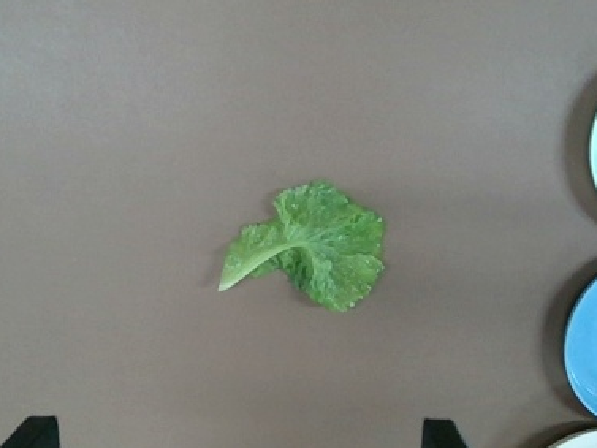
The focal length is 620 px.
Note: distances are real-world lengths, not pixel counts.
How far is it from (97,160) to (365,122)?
26.4cm

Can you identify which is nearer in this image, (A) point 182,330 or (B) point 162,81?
(B) point 162,81

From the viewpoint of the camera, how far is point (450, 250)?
643mm

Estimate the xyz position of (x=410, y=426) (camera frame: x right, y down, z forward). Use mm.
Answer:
(122, 220, 670)

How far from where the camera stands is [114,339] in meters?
0.62

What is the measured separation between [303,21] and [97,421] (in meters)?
0.46

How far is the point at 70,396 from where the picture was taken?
623 mm

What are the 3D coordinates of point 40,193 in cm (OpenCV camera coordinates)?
(-25.1, -2.9, 58.6)

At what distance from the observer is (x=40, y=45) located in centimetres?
56.4

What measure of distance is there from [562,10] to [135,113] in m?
0.43

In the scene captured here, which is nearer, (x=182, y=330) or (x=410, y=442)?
(x=182, y=330)

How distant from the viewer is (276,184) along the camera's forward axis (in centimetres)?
61.2

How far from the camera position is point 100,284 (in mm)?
607

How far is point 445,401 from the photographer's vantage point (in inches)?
26.38

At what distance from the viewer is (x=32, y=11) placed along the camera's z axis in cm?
55.9

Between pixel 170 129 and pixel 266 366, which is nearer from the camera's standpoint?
pixel 170 129

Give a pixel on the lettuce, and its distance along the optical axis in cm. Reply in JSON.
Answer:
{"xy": [309, 247], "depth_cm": 59.9}

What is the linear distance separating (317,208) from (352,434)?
25.3 cm
